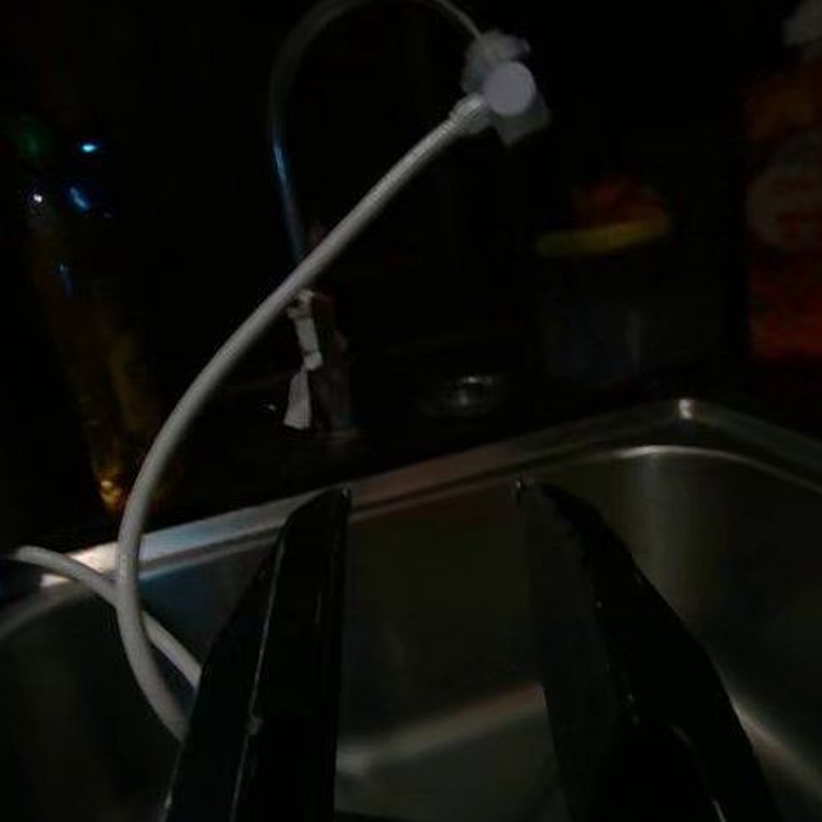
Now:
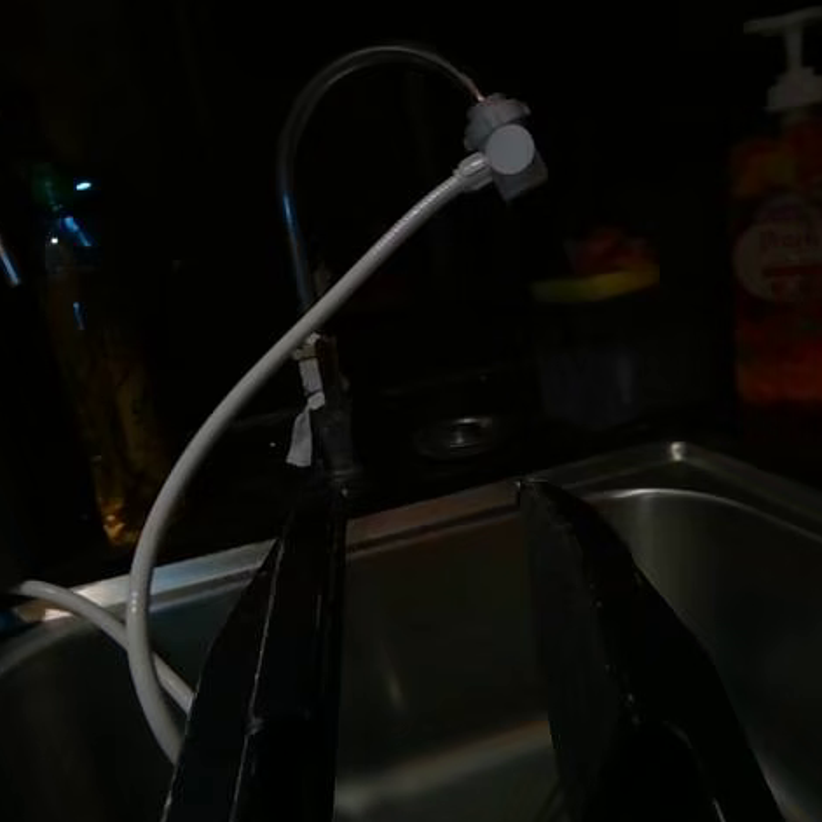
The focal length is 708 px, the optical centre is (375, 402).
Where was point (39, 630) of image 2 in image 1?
[38, 596]
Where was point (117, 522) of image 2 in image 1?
[114, 488]
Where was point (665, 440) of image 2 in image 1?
[674, 397]
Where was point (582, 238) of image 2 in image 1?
[588, 187]
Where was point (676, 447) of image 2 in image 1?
[684, 404]
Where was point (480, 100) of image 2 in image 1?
[478, 37]
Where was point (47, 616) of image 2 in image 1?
[45, 582]
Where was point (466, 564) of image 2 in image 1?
[469, 525]
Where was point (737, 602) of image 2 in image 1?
[747, 561]
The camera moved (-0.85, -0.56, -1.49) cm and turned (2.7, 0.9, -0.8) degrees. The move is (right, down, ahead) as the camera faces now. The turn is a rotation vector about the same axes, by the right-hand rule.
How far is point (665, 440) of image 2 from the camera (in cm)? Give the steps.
In image 1: (674, 397)
Lens distortion: small
Without the rotation = (674, 397) rotated by (-2.7, -0.9, 0.8) degrees = (661, 434)
Disparity in y = 434 − 440 = -6 px, too small to triangulate
Estimated depth ≈ 55.0 cm
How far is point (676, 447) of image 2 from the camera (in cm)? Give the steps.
In image 1: (684, 404)
Lens distortion: small
Without the rotation = (684, 404) rotated by (-2.7, -0.9, 0.8) degrees = (671, 441)
Disparity in y = 441 − 447 = -6 px, too small to triangulate
Estimated depth ≈ 54.5 cm
